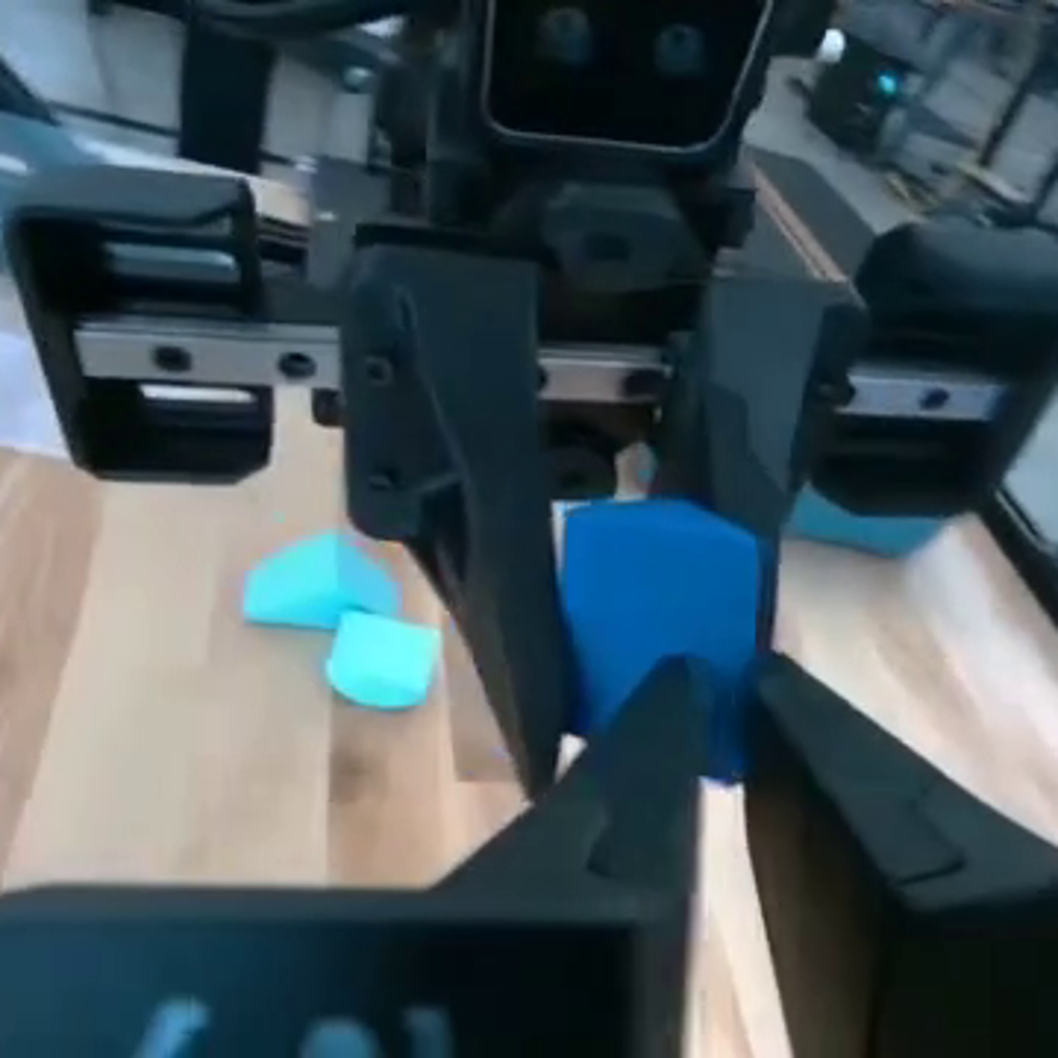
Question: If depth keying removed only the more distant of the dark blue block located at (662, 571) and the light turquoise block located at (383, 659), would the light turquoise block located at (383, 659) disappear from the picture?
Answer: Yes

Question: Taking horizontal pixel position as a number rising toward the right, does the light turquoise block located at (383, 659) score lower than the dark blue block located at (662, 571)?
Answer: Yes

Question: Turn the photo upside down with a half-turn. Is the dark blue block located at (662, 571) then to the left or right of the light turquoise block located at (383, 659)?
Answer: Left

